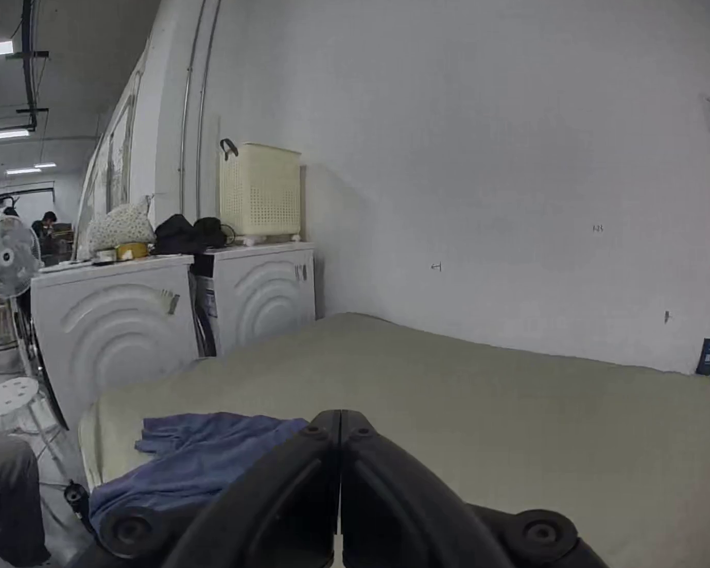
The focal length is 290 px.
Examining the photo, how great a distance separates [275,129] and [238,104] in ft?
1.702

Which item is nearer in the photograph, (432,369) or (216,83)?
(432,369)

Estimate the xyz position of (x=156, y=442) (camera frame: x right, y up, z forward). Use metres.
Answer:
(-0.392, -0.316, 0.437)

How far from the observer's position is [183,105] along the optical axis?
1.482m

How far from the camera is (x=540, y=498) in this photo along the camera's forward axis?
32.8cm

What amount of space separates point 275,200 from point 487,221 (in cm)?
98.1

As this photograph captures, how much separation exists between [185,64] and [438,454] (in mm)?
2440

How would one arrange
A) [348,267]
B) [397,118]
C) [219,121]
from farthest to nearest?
[219,121], [348,267], [397,118]

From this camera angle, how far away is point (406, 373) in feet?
2.667

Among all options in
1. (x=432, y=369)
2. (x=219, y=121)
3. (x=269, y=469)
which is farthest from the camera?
(x=219, y=121)

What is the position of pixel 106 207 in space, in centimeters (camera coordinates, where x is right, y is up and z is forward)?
(-284.1, 89.0, 248.4)

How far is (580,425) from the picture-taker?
48.6 centimetres

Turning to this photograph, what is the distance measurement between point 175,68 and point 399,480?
2332mm

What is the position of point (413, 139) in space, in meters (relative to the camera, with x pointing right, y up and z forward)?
(0.260, 0.627, 1.163)

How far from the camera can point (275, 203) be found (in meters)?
1.383

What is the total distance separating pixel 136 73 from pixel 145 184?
1443 mm

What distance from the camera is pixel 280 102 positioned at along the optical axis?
1.589 metres

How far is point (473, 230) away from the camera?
3.559 ft

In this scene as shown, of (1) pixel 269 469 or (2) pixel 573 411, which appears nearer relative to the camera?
(1) pixel 269 469

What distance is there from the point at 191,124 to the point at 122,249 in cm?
119.1

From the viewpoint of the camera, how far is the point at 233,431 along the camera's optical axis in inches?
20.67

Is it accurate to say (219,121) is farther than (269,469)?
Yes

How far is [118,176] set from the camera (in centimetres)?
206.9
